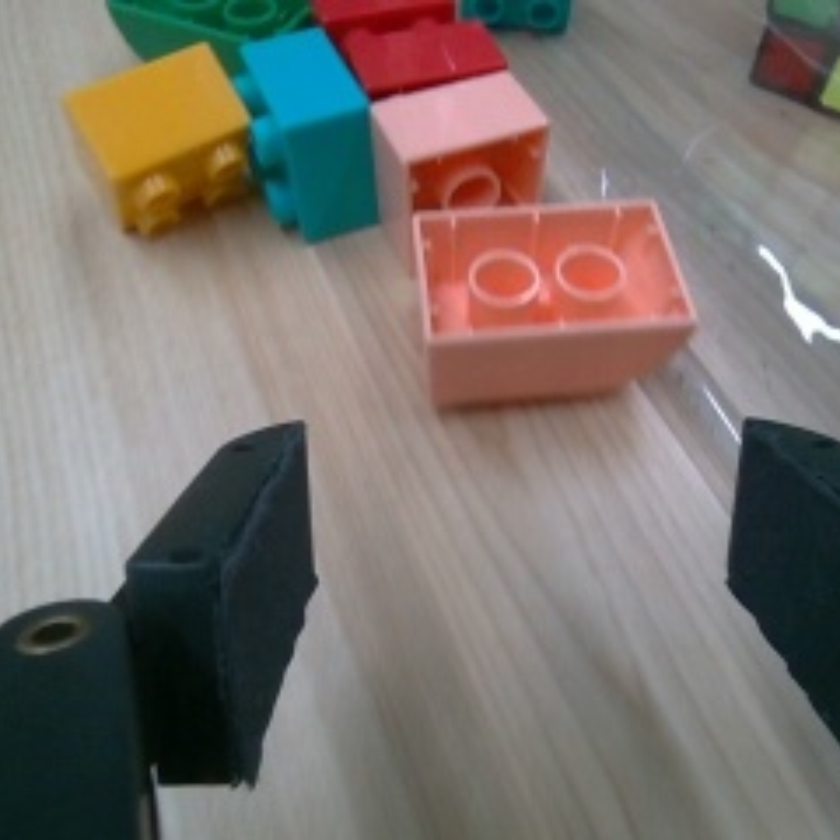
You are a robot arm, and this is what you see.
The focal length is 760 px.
If this photo were rotated 180 degrees, would the upturned salmon brick at 547,299 end up left of centre?
=> yes
For the quickest grab of the upturned salmon brick at 547,299, should the gripper parked at the right or left edge of the picture be used?
=> right
